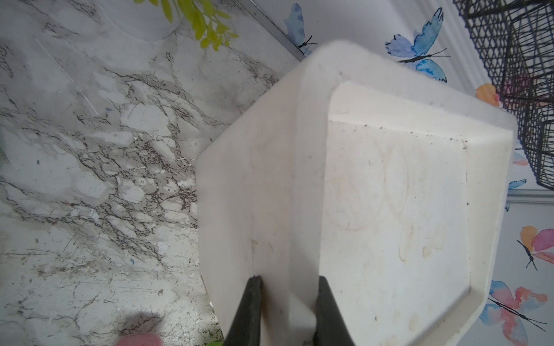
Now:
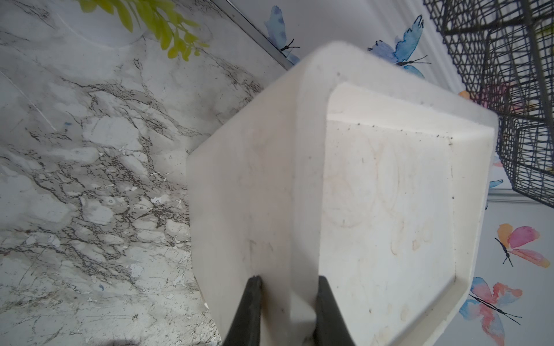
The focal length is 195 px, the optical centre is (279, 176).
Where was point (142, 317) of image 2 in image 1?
[167, 293]
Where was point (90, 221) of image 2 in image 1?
[124, 199]
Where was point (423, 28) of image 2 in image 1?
[442, 21]
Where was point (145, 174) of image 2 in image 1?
[173, 158]
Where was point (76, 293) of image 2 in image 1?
[110, 264]
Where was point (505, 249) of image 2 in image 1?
[528, 252]
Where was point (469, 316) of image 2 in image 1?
[489, 321]
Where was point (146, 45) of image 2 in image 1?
[177, 39]
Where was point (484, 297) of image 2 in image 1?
[506, 301]
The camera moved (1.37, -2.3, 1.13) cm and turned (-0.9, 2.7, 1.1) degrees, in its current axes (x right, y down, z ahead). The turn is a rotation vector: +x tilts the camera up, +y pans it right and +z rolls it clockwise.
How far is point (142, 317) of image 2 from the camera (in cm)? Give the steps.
Same point in image 1: (167, 293)
Lens distortion: small, but non-square pixels can throw off triangulation
Depth by eye ≈ 26.7 cm
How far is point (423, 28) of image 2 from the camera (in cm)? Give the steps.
Same point in image 1: (442, 21)
Lens distortion: small, but non-square pixels can throw off triangulation
Depth by eye ≈ 30.3 cm
